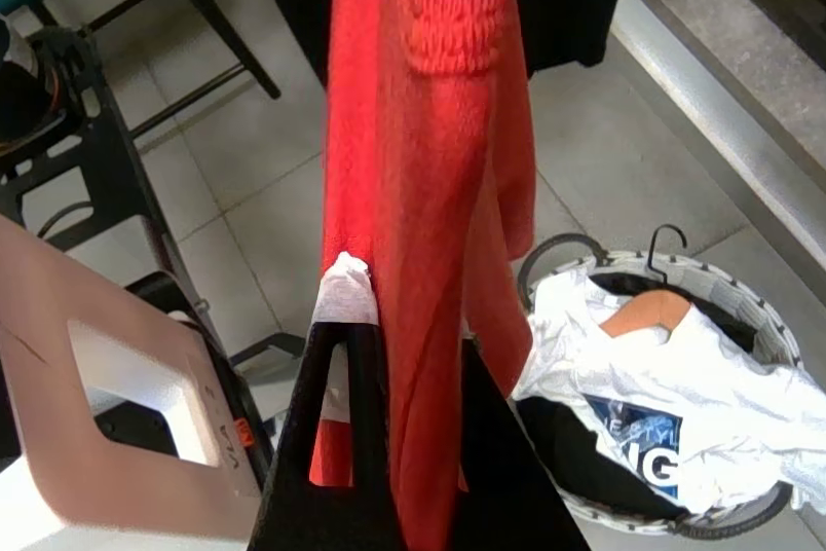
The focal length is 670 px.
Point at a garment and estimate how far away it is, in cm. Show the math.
Pixel: (722, 425)
Edges: (648, 483), (731, 342)
Apparent span = sqrt((731 - 648)**2 + (483 - 342)**2) = 164 px
Real span ~ 20.2 cm
Depth = focal length * real span / apparent span = 670 * 20.2 / 164 = 82.5 cm
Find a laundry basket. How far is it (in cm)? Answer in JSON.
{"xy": [700, 279], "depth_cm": 87.4}
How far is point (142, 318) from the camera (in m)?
0.396
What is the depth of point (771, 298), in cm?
112.4
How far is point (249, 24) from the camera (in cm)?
160.7
